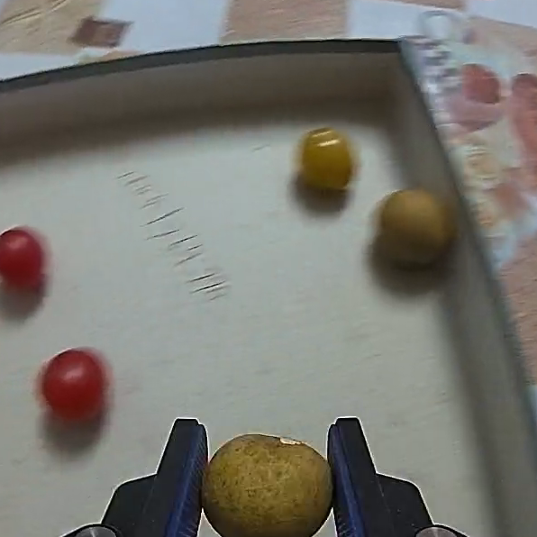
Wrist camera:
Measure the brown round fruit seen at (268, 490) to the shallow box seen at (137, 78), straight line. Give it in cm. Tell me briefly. Just about 16 cm.
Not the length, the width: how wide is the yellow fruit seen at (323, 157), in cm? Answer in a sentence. It measures about 2 cm.
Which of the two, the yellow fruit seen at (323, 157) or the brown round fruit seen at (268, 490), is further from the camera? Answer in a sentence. The yellow fruit is the farther one.
